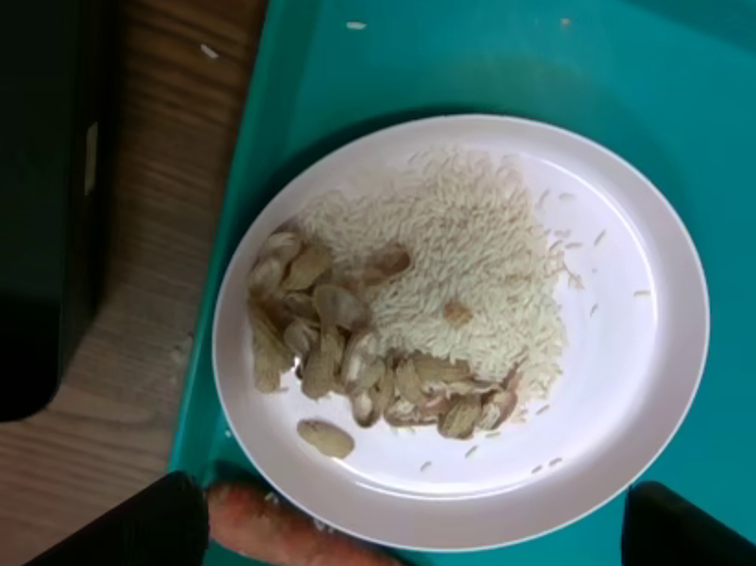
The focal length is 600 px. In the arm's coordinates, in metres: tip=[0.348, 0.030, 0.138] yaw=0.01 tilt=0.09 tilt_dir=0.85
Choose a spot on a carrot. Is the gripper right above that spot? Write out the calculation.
Carrot: pixel (323, 548)
Going straight down, the gripper lands at: (394, 248)
Offset right in the picture ≈ -0.032 m
Offset up in the picture ≈ -0.142 m
Picture right, in the arm's axes = (cos(yaw), sin(yaw)) = (cos(0.01), sin(0.01)) = (1.000, 0.010)
Picture up, in the arm's axes = (-sin(yaw), cos(yaw)) = (-0.010, 1.000)
Move = offset right × picture right + offset up × picture up = -0.032 × (1.000, 0.010) + (-0.142) × (-0.010, 1.000) = (-0.031, -0.142) m
Goal = tip + move = (0.348, 0.030) + (-0.031, -0.142) = (0.317, -0.112) m
Distance to move = √((-0.031)² + (-0.142)²) = 0.145 m
Lined up (within 0.02 m)? 0.145 ≥ 0.02, so no
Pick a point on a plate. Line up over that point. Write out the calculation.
Plate: pixel (635, 329)
Going straight down, the gripper lands at: (394, 248)
Offset right in the picture ≈ 0.098 m
Offset up in the picture ≈ -0.037 m
Picture right, in the arm's axes = (cos(yaw), sin(yaw)) = (cos(0.01), sin(0.01)) = (1.000, 0.010)
Picture up, in the arm's axes = (-sin(yaw), cos(yaw)) = (-0.010, 1.000)
Move = offset right × picture right + offset up × picture up = 0.098 × (1.000, 0.010) + (-0.037) × (-0.010, 1.000) = (0.098, -0.036) m
Goal = tip + move = (0.348, 0.030) + (0.098, -0.036) = (0.446, -0.006) m
Distance to move = √(0.098² + (-0.036)²) = 0.104 m
Lined up before moving (within 0.02 m)? 0.104 ≥ 0.02, so no
